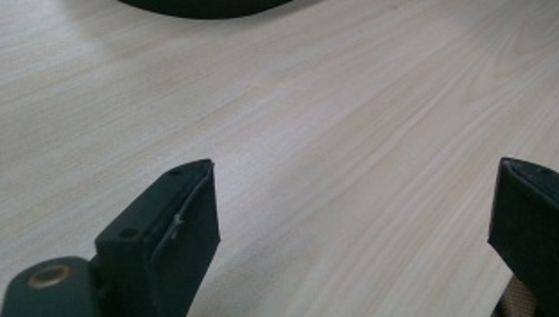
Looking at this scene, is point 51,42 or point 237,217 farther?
point 51,42

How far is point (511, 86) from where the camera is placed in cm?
24.2

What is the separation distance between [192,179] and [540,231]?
0.074 meters

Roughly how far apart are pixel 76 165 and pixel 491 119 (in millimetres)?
214

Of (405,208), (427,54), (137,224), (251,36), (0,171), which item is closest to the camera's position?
(137,224)

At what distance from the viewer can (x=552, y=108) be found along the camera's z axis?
0.241 metres

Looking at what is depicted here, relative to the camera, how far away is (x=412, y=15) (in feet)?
0.839

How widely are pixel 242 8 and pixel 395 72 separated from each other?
0.302ft

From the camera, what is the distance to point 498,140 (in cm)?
21.2

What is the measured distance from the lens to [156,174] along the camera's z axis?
0.155 metres

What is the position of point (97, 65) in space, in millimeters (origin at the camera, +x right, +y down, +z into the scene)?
(-78, -40, 175)

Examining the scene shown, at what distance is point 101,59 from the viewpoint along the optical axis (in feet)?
0.581

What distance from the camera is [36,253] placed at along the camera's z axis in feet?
0.435

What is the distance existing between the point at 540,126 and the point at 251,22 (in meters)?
0.187

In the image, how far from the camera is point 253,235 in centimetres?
15.2

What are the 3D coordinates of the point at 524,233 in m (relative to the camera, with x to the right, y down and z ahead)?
(0.052, 0.016, 0.078)

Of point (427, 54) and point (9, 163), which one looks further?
point (427, 54)

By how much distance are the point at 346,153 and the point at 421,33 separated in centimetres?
12.0

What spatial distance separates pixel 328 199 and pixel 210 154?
0.053m

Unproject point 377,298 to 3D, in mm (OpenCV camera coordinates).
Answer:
(38, 55, 149)

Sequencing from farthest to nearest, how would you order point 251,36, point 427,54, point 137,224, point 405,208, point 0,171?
point 427,54
point 251,36
point 405,208
point 0,171
point 137,224

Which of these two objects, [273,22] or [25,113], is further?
[273,22]

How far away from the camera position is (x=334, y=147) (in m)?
0.182
